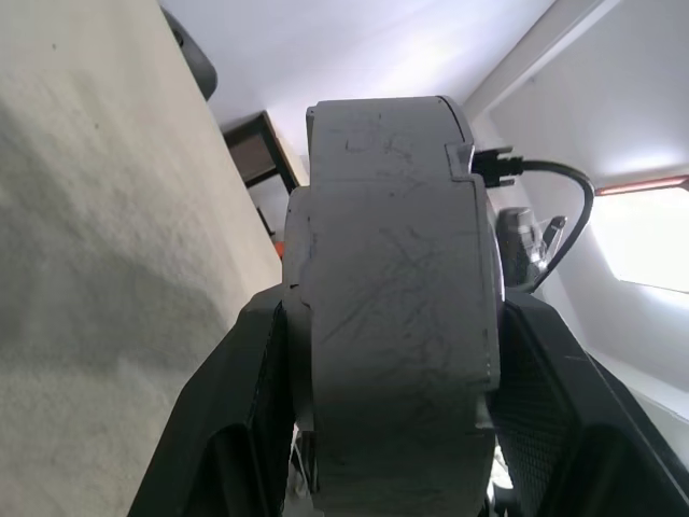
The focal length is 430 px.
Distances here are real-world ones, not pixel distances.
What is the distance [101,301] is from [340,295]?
18.9cm

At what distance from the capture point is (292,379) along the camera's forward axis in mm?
82

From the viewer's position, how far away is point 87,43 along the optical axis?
34.7 centimetres

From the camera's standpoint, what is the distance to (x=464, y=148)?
9.5 cm

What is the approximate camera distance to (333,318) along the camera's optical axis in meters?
0.072

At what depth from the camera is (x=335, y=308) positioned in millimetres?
73

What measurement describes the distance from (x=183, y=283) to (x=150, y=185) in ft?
0.296

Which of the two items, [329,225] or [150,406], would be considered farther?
[150,406]

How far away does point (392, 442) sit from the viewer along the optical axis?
73mm

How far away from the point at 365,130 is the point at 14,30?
0.277m

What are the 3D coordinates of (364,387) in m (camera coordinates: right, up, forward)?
(0.003, -0.021, 0.070)

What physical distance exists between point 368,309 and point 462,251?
2.1 cm

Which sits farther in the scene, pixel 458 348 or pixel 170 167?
pixel 170 167

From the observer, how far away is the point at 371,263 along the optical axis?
0.251 feet

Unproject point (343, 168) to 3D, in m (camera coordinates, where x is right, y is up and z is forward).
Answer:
(-0.001, 0.020, 0.091)

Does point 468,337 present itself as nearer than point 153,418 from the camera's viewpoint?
Yes

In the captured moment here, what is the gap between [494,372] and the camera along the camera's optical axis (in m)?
0.070

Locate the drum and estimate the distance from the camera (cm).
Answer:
(394, 312), 7.2 cm
